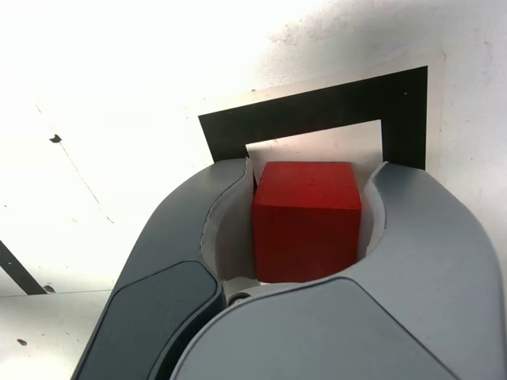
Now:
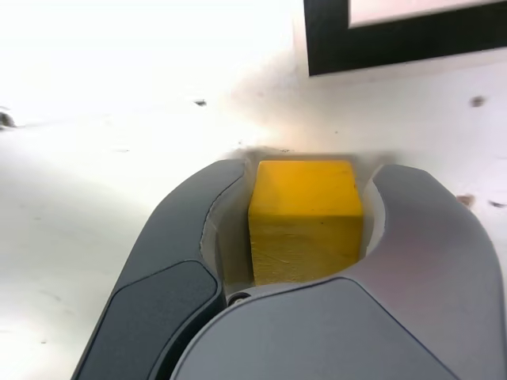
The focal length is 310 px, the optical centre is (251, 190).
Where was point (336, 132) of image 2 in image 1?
hidden
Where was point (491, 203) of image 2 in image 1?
hidden
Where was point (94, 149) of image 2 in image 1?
hidden
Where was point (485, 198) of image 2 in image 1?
hidden
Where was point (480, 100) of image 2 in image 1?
hidden
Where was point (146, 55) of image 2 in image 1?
hidden
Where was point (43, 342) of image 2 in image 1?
out of view
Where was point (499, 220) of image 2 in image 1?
hidden
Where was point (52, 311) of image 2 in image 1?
out of view
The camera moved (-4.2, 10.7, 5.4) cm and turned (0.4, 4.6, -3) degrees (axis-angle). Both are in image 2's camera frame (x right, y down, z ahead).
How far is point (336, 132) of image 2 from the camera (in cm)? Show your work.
In image 1: hidden, so can't triangulate
Depth by eye ≈ 15.3 cm
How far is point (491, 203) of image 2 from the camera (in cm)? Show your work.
In image 1: hidden, so can't triangulate
Depth by eye ≈ 16.4 cm
